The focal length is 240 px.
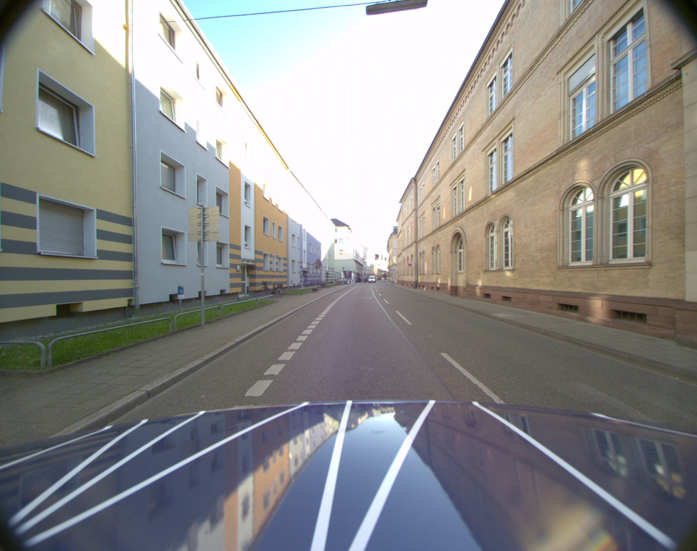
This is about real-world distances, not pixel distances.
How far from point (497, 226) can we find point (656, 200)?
22.5 ft

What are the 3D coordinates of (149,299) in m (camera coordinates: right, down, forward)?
(-6.93, 0.74, 8.46)

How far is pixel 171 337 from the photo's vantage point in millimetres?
6305

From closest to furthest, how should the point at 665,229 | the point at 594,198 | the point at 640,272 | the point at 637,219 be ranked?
the point at 665,229 → the point at 640,272 → the point at 637,219 → the point at 594,198

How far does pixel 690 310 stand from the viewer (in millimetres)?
4945

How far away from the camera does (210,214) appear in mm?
6998

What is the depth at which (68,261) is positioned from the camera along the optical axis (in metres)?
6.32

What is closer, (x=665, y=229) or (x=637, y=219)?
(x=665, y=229)

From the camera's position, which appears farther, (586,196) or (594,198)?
(586,196)

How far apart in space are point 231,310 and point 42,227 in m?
5.60

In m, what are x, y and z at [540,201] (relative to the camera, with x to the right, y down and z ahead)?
(7.56, -3.02, 9.68)

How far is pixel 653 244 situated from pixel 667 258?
0.44 metres

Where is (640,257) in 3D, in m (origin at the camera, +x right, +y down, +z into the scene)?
(7.93, -0.57, 6.69)

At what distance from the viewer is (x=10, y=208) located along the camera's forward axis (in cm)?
501

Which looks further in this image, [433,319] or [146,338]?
[433,319]

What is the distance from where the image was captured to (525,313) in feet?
33.5

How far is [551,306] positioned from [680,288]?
147 inches

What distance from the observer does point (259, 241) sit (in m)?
17.4

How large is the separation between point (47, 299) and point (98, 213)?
8.30ft

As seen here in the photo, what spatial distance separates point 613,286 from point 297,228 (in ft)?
81.6

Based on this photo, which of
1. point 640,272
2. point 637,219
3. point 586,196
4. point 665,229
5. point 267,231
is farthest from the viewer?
point 267,231

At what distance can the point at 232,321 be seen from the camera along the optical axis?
8744mm

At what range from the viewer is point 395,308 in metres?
12.3
